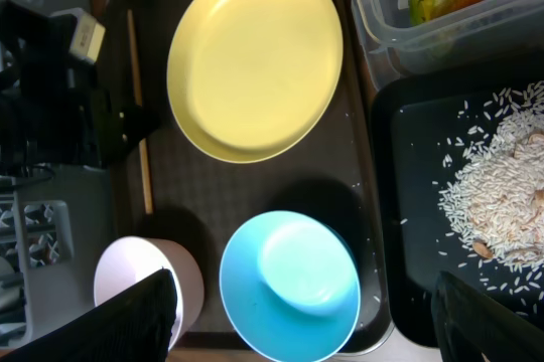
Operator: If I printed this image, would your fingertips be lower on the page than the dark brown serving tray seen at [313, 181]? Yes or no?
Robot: Yes
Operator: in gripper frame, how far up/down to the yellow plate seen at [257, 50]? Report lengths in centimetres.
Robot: up 5.4
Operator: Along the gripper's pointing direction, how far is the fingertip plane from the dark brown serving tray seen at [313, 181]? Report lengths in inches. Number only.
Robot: 7.7
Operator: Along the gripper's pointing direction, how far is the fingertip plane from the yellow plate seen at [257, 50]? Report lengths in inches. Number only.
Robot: 10.4
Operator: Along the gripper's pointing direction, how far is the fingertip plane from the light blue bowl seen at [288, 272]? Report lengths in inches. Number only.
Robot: 6.4
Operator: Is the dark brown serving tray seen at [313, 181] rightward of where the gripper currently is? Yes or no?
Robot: Yes
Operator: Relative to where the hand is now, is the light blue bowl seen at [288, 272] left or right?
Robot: left
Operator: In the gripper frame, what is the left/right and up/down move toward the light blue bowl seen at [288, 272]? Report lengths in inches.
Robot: left 0.5, then down 5.0
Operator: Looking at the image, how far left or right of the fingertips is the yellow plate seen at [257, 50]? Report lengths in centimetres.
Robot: left 4.3
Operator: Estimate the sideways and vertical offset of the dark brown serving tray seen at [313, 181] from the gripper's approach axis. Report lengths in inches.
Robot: right 0.4, then down 2.1
